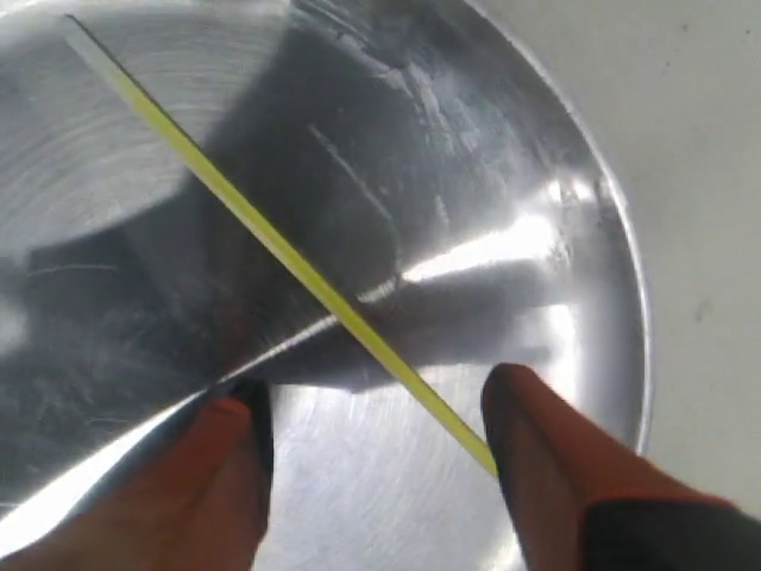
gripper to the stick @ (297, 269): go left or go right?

left

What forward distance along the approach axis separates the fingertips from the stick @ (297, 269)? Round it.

The stick @ (297, 269) is 6 centimetres ahead.

